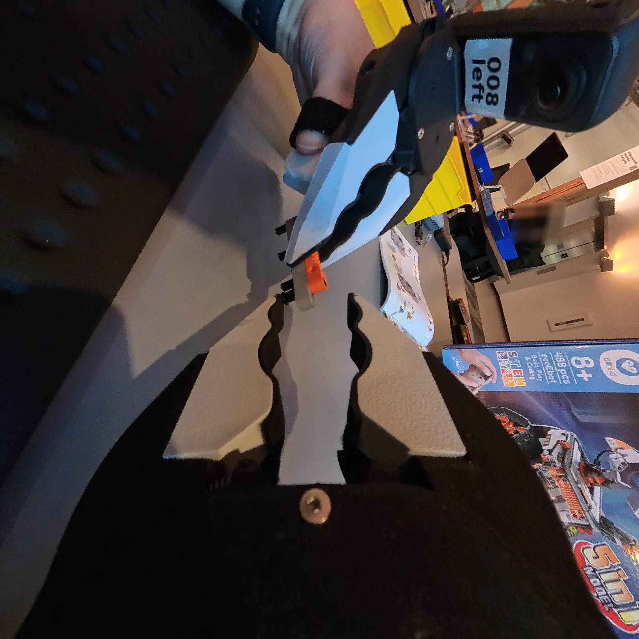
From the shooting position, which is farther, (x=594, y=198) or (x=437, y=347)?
(x=594, y=198)

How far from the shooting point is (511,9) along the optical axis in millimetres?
141

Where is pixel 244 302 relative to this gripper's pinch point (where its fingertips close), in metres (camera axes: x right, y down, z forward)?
(-0.048, 0.002, 0.022)

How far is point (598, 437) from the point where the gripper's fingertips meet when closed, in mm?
363

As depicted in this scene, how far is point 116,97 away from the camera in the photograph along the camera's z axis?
0.125 metres

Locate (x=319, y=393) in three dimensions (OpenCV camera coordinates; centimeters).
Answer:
(0.0, 5.7, 20.6)

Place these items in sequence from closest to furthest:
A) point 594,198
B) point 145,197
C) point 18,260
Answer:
point 18,260, point 145,197, point 594,198

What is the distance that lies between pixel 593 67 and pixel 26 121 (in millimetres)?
228

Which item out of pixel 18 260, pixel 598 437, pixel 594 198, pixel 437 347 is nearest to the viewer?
pixel 18 260

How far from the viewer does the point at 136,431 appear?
0.223 feet

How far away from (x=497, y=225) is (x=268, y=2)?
2.287 meters

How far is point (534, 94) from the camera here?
0.459 feet

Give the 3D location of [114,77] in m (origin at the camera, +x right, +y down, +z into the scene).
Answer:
(-0.097, -0.114, 0.127)

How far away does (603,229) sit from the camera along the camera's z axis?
4906mm

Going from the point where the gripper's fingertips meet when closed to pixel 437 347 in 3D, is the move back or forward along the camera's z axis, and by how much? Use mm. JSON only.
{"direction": "forward", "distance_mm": 291}

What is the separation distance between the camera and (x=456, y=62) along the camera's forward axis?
6.25 inches

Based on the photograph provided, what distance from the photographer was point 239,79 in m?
0.206

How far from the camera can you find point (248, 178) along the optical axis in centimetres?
20.8

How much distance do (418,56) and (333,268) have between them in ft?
0.520

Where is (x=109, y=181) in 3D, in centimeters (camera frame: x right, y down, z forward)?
(-8.9, -5.8, 11.4)

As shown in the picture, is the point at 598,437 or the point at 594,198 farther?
the point at 594,198

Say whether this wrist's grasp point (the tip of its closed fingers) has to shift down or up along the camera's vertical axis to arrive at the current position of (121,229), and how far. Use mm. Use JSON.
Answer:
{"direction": "up", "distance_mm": 25}

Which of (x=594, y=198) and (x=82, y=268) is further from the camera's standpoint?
(x=594, y=198)

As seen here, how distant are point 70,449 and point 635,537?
1.462ft

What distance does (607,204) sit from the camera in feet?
14.996

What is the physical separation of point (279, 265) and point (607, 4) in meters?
0.200

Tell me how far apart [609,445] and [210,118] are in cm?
47.4
